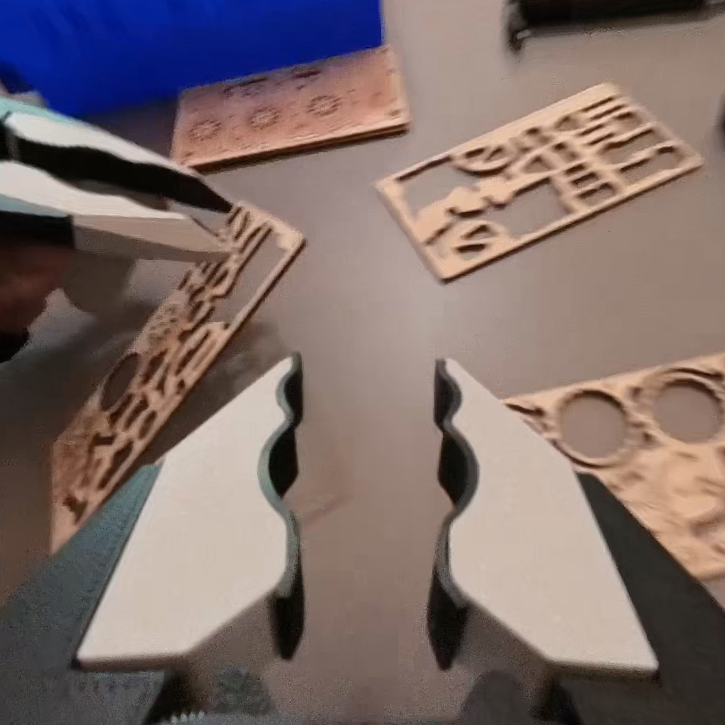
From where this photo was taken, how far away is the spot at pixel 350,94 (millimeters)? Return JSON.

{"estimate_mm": 382}

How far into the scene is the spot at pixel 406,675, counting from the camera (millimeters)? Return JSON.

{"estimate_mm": 193}

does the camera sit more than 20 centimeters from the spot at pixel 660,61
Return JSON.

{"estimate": true}

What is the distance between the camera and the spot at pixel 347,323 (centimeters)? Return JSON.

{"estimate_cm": 28.7}

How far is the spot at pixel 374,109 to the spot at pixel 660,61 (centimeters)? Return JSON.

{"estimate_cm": 19.0}

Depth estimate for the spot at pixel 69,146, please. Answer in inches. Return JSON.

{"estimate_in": 9.4}

